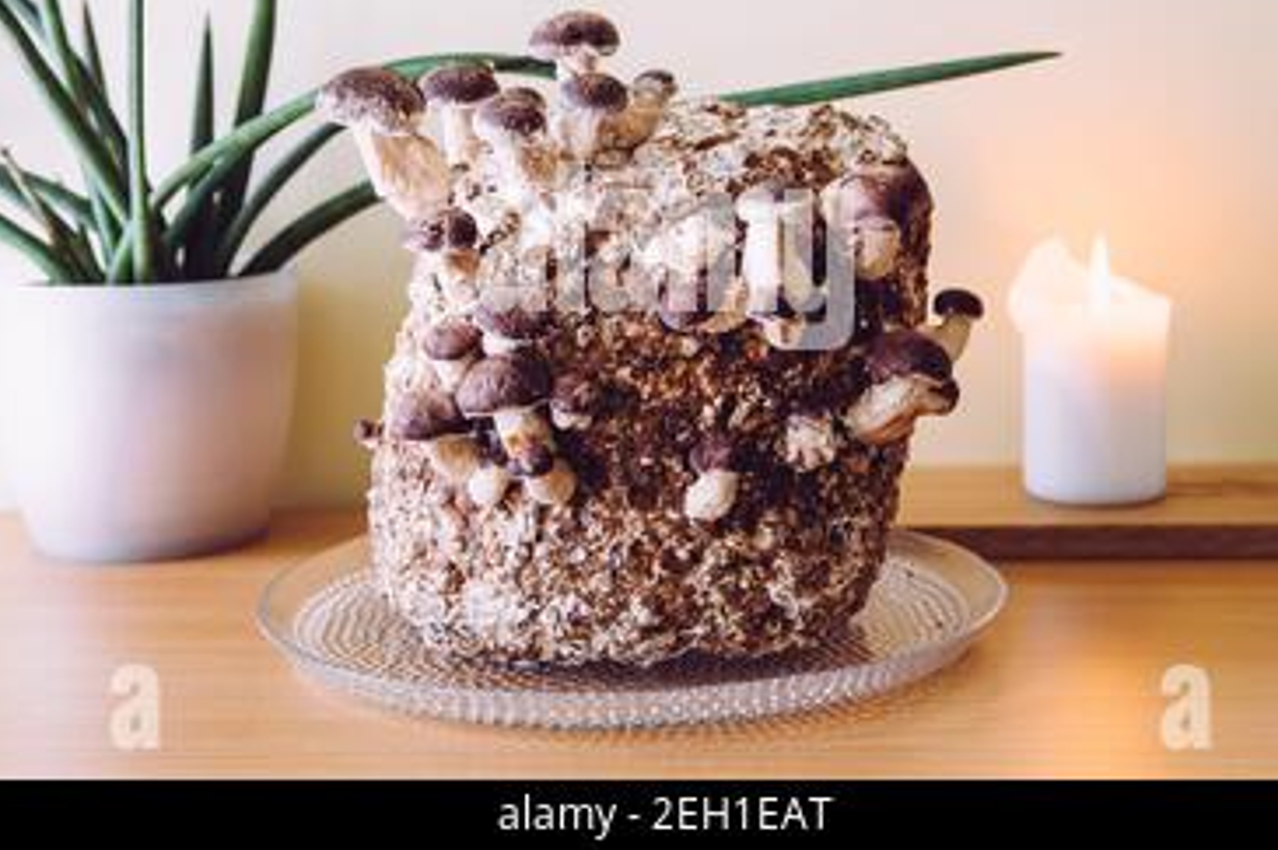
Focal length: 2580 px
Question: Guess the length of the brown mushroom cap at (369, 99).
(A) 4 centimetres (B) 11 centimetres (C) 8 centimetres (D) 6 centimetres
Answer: (A)

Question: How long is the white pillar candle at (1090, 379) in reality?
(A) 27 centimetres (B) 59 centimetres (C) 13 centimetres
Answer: (C)

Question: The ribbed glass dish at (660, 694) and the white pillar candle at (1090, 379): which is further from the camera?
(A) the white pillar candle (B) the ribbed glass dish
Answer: (A)

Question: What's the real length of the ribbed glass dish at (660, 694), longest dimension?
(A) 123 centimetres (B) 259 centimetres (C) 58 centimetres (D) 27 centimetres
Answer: (D)

